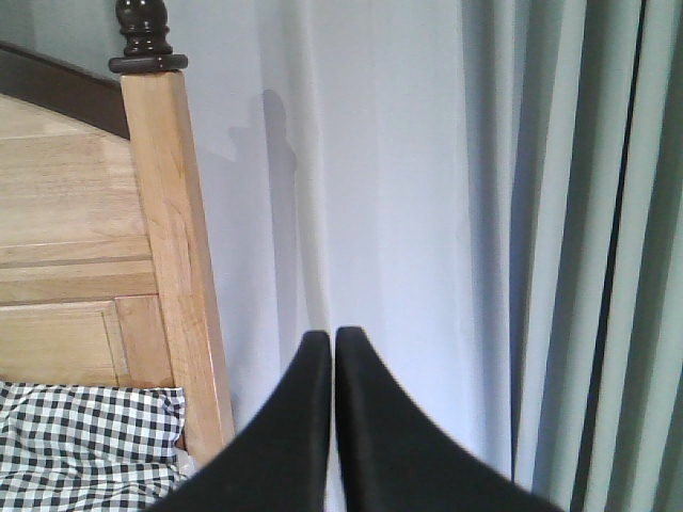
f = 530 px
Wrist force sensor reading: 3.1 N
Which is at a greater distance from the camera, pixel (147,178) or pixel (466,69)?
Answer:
Pixel (466,69).
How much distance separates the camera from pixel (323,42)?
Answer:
Approximately 787 millimeters.
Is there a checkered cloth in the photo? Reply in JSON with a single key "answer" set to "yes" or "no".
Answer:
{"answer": "yes"}
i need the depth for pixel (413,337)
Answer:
Approximately 946 millimeters.
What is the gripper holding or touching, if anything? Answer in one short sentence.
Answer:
The gripper does not appear to be holding anything.
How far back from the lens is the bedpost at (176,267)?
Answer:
Approximately 725 millimeters.
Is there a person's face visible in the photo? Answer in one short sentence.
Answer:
No, there is no person's face visible.
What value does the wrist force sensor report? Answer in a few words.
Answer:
3.1 N
